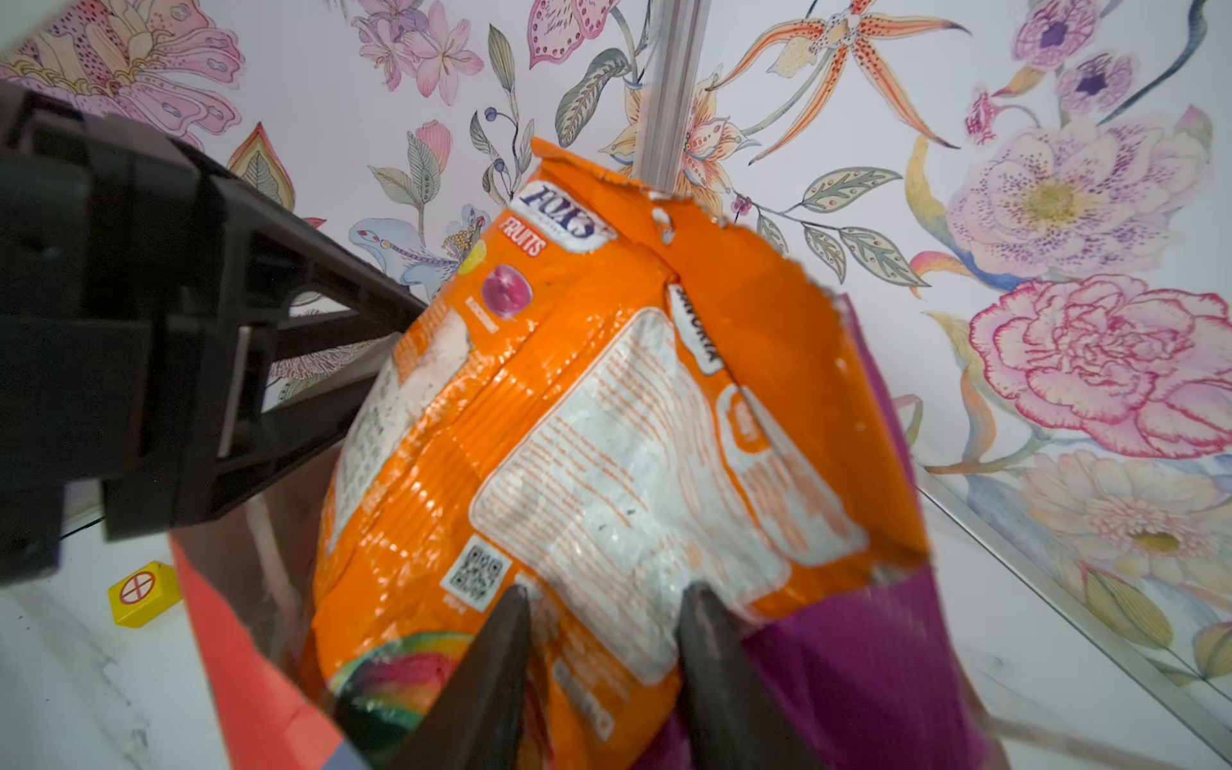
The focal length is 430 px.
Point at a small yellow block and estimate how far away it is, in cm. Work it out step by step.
Position in the image: (144, 592)
Endpoints: (130, 574), (157, 617)
Size in pixels = √((157 - 130)² + (617 - 574)²) = 51 px
Real size ≈ 3.5 cm
Depth = focal length · real size / size in pixels = 430 · 3.5 / 51 = 29.5 cm
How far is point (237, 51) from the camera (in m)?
0.27
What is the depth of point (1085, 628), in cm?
36.5
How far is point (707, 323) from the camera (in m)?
0.09
